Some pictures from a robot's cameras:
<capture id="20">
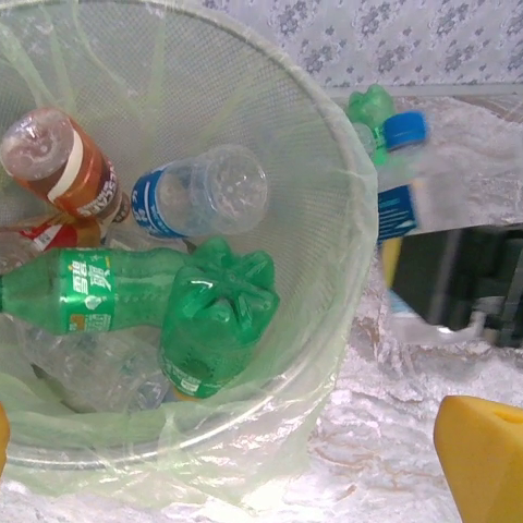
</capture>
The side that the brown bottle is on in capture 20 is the left.
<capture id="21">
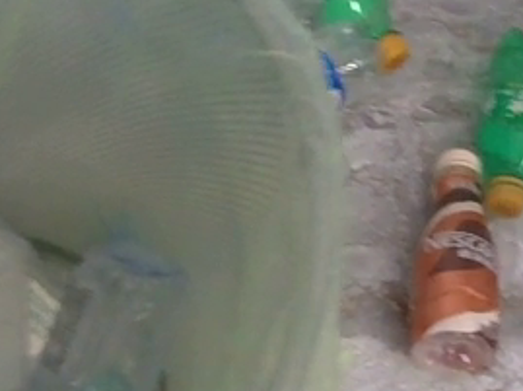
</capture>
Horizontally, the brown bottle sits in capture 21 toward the right.
